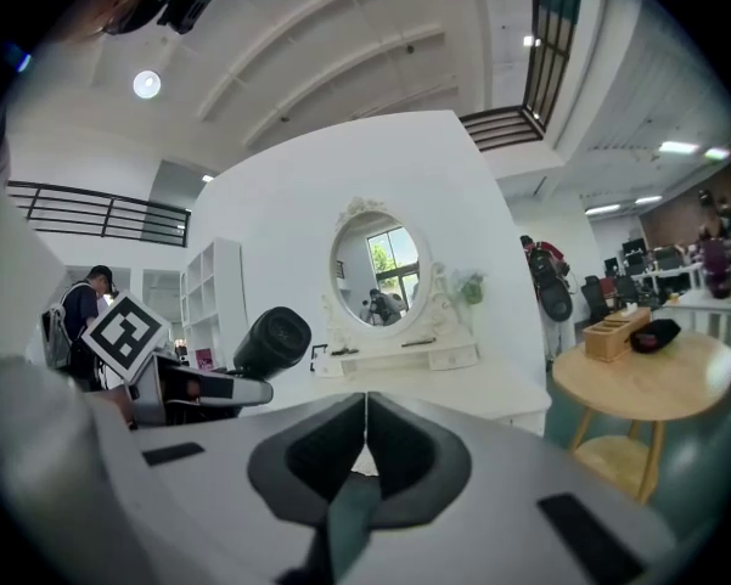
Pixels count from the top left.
Between pixel <524, 399> and the dryer at <270, 341>, what's the distance? I need it in mm. A rough figure will do. 522 mm.
Which lies at the greater depth: pixel <254, 201> or the dryer at <270, 341>? Pixel <254, 201>.
Relative to the camera, is pixel <524, 399> nearer than pixel <246, 401>? (Y/N) N.
Tell me the distance from the viewpoint to pixel <225, 315>. I need it in mm. A rough figure will do. 1259 mm.
Can you tell how far pixel <315, 304> is from the camera? I need it in mm. A rough figure will do. 1073 mm.
what is distance of pixel <241, 179> to the camera
I need it in mm. A rough figure will do. 1628 mm.
